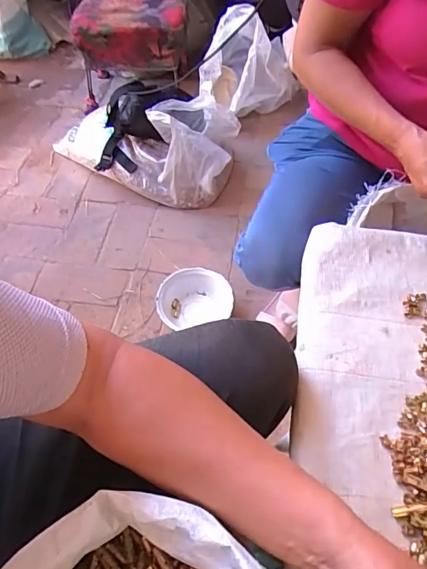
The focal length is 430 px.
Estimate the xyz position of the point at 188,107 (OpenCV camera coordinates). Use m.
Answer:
(-0.066, -0.460, 1.117)

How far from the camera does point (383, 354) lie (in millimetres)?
522

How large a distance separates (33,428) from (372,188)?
607mm

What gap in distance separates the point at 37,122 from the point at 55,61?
0.282 m

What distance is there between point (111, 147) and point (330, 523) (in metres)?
1.070

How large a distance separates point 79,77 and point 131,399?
4.738ft

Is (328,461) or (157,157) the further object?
(157,157)

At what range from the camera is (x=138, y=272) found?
1.098m

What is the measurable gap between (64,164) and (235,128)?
1.726 feet

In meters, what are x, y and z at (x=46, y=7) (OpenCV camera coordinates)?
(-0.619, -1.030, 1.595)

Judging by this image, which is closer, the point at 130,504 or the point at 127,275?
the point at 130,504

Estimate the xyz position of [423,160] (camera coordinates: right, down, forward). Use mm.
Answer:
(282, -167, 581)

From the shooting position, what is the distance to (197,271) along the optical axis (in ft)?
3.395

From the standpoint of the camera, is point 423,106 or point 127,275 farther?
point 127,275

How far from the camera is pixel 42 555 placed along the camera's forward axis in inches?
12.88

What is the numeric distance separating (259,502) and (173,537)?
0.073 meters

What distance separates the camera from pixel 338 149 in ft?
2.376

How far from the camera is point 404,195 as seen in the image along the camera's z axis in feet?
2.363

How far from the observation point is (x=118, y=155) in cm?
115.7

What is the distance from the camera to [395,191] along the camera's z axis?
717 mm

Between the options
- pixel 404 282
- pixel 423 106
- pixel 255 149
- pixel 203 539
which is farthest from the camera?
pixel 255 149

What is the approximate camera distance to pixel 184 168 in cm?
115.8

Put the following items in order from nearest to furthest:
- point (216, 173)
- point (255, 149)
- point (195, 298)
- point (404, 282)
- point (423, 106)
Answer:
point (404, 282), point (423, 106), point (195, 298), point (216, 173), point (255, 149)
